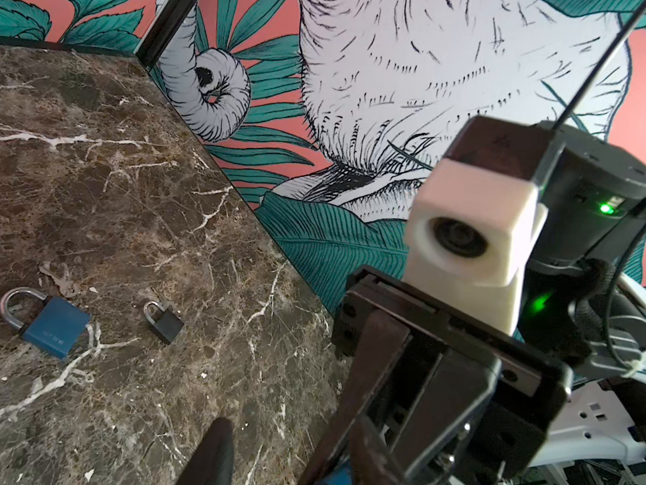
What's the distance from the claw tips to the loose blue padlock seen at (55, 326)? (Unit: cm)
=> That's about 31.2 centimetres.
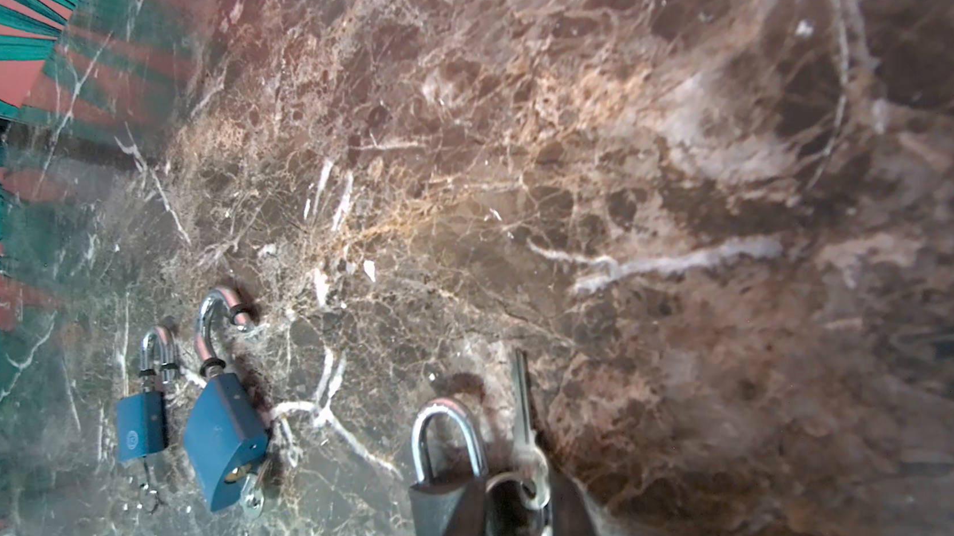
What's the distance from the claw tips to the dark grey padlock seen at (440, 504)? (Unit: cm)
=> That's about 2.8 centimetres.
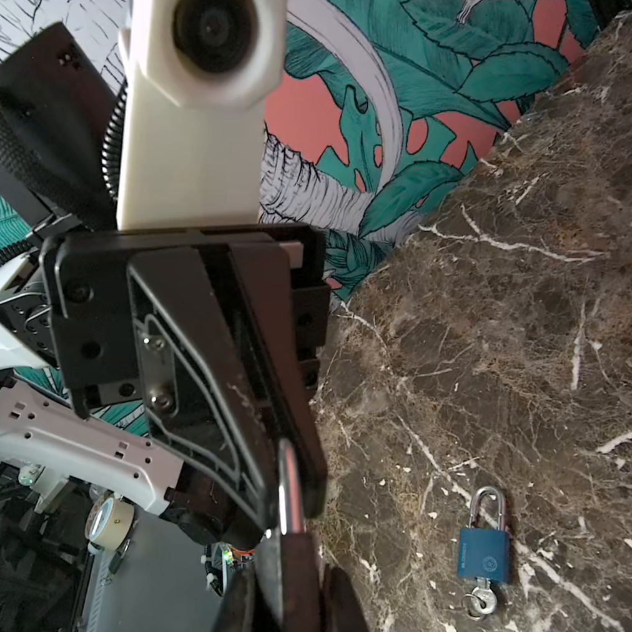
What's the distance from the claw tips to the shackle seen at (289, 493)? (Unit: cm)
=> That's about 2.3 centimetres.
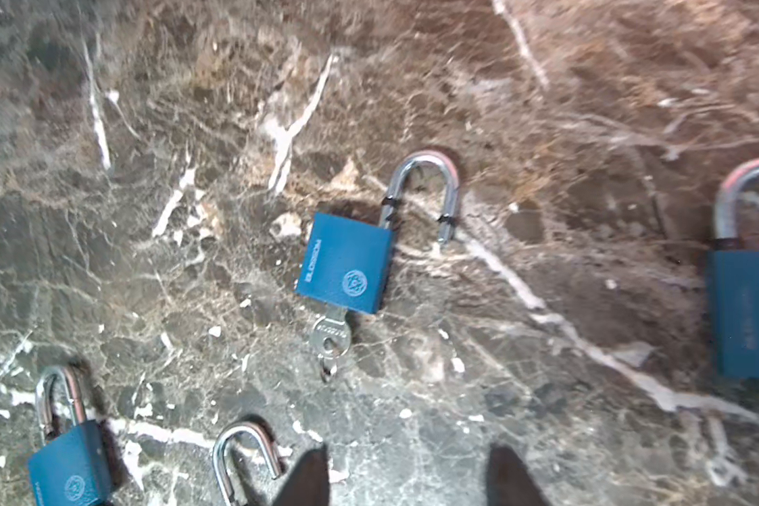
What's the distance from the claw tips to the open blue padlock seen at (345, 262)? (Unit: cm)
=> That's about 10.5 centimetres.
